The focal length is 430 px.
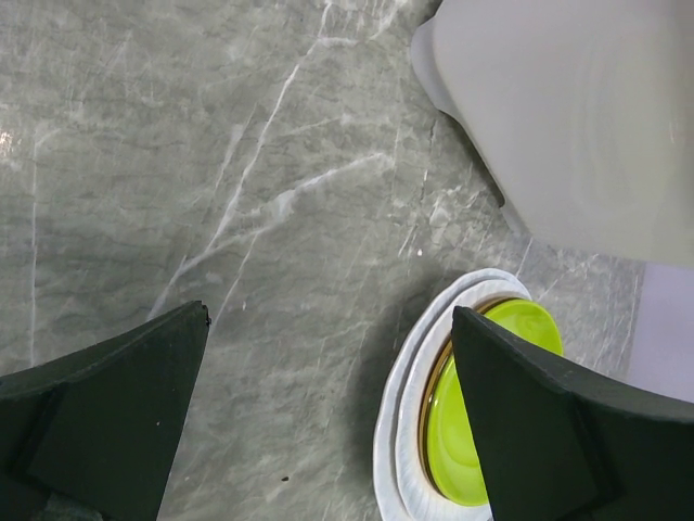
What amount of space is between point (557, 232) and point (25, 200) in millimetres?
347

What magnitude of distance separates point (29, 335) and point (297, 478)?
0.170 meters

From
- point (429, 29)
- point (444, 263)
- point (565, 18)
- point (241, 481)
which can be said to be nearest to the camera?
point (565, 18)

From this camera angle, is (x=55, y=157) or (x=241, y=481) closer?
(x=55, y=157)

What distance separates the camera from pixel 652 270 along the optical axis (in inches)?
28.40

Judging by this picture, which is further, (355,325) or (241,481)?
(355,325)

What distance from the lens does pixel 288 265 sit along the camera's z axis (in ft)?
0.788

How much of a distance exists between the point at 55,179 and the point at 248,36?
113mm

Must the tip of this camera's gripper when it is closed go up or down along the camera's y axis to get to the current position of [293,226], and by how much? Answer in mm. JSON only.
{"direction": "up", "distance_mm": 38}

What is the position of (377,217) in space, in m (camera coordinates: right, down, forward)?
(0.021, -0.030, 0.281)

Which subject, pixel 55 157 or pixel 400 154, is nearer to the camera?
pixel 55 157

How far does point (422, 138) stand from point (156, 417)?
253mm

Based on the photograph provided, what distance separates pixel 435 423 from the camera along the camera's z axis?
0.863 feet

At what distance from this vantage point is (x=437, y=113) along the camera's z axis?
30.9 cm

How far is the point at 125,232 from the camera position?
18.3 centimetres

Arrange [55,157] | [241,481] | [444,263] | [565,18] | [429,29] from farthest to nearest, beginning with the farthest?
[444,263]
[429,29]
[241,481]
[565,18]
[55,157]

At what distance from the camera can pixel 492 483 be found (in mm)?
106

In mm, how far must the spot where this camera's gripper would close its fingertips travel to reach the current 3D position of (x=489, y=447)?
66

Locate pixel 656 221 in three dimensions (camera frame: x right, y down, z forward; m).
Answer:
(0.196, -0.026, 0.264)

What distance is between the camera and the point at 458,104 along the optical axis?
283 millimetres

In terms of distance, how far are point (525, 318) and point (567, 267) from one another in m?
0.228

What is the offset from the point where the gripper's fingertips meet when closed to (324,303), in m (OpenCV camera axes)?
(-0.007, 0.007, 0.110)

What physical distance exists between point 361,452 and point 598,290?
43.5cm

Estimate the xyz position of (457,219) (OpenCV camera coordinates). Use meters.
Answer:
(0.089, -0.035, 0.339)

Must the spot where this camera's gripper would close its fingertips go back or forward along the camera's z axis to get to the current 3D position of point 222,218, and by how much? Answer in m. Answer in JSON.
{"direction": "forward", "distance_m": 0.062}

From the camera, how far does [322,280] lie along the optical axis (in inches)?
10.10

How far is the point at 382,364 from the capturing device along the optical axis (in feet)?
0.984
